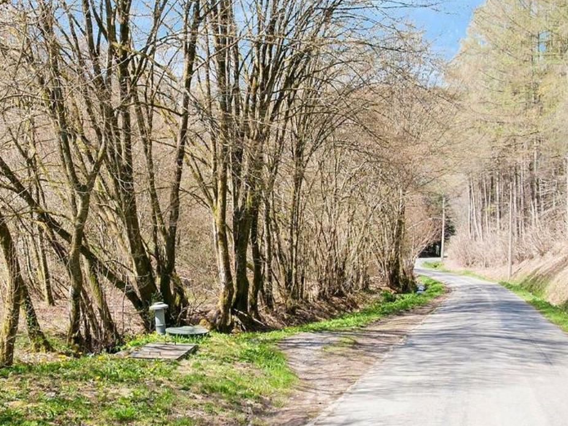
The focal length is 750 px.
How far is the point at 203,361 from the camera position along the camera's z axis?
11.6 metres

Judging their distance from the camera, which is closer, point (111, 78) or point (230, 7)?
point (111, 78)

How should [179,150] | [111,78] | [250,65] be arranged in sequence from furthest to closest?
[250,65], [179,150], [111,78]

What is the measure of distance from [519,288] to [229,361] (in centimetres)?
3321

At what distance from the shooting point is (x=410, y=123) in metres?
22.7

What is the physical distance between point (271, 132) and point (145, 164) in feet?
13.1

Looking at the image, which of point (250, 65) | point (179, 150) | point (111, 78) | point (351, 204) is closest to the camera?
point (111, 78)

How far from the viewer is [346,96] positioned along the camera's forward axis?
20.3m

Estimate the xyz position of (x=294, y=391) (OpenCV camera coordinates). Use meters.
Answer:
(0.14, 2.55, 10.82)

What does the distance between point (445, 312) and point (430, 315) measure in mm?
1229

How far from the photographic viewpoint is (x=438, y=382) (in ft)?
36.8

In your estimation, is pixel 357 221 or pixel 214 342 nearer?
pixel 214 342

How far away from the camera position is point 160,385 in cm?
957

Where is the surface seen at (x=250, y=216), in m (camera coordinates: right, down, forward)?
(-0.84, 0.09, 18.47)

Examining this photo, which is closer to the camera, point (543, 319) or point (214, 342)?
point (214, 342)

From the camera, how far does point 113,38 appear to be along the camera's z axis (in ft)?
43.9

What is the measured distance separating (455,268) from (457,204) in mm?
6843

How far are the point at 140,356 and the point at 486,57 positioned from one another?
45.9m

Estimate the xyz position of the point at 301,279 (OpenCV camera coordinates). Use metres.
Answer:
(0.55, 2.28, 25.99)

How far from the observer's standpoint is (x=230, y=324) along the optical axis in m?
17.5

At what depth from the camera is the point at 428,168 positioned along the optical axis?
30085 mm

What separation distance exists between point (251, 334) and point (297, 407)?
6982mm

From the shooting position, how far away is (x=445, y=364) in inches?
509
